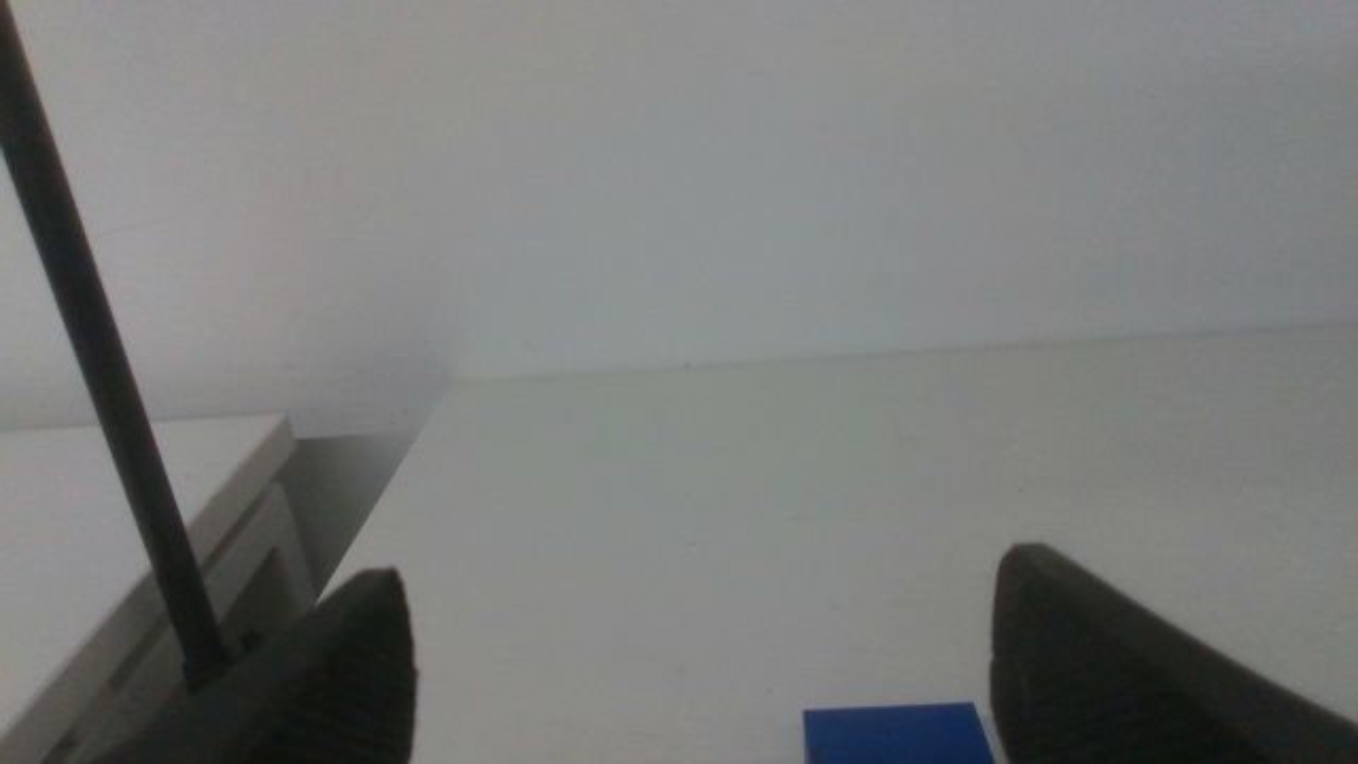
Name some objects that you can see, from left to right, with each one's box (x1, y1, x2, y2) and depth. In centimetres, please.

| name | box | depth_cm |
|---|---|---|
| black pole | [0, 0, 229, 688] | 35.8 |
| white cabinet | [0, 416, 314, 764] | 42.1 |

